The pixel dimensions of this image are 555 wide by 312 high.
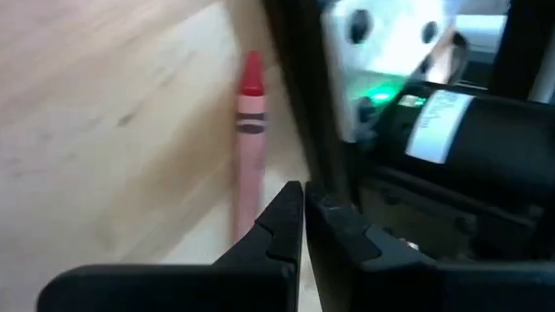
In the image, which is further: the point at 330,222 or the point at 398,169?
the point at 398,169

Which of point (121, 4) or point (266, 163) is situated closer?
point (121, 4)

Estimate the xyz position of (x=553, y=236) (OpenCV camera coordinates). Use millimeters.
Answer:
(91, 26, 104)

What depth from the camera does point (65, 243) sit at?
0.234 ft

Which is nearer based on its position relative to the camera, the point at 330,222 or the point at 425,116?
the point at 330,222

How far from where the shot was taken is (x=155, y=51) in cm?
7.0

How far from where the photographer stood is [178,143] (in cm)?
8.3

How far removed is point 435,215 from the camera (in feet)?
0.401

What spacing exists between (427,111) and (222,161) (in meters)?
0.079

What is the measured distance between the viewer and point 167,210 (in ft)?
0.289

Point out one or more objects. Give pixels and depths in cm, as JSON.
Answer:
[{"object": "red crayon", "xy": [250, 128], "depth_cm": 9.5}]

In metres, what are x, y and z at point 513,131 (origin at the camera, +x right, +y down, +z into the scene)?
(0.078, -0.008, 0.103)

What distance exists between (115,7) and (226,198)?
62 millimetres

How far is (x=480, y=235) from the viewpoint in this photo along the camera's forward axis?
118mm

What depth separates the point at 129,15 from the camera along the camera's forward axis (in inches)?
2.49

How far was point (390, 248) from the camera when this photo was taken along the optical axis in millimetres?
65

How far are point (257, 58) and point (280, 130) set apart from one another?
1.15 inches

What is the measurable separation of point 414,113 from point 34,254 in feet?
0.405
